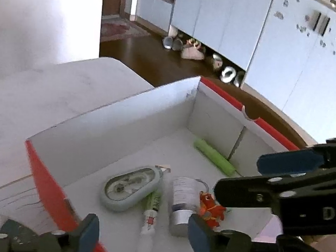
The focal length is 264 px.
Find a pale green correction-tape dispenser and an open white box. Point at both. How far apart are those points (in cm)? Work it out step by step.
Pale green correction-tape dispenser: at (129, 188), depth ≈ 33.4 cm
Open white box: at (132, 118), depth ≈ 35.6 cm
Gap in the image plane ≈ 9.2 cm
Depth gap = 35.6 - 33.4 = 2.2 cm
Straight-line distance = √(gap in the image plane² + depth gap²) = √(9.2² + 2.2²) = 9.5 cm
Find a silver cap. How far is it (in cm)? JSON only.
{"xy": [181, 205], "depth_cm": 31.7}
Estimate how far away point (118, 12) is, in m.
2.76
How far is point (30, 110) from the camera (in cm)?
43.8
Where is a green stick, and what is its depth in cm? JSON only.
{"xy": [214, 156], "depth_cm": 40.6}
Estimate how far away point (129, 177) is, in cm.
34.3
